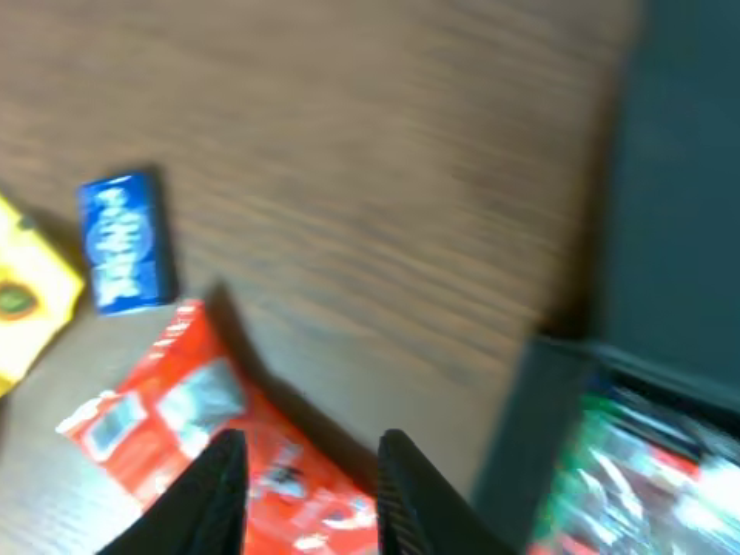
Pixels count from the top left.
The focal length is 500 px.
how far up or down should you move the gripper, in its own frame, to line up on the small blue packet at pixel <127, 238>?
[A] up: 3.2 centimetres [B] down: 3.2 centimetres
B

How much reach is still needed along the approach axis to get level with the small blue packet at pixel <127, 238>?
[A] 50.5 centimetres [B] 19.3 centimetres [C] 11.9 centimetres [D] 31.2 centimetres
B

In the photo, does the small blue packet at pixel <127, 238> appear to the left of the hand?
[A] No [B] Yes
B

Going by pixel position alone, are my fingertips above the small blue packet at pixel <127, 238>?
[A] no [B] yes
A

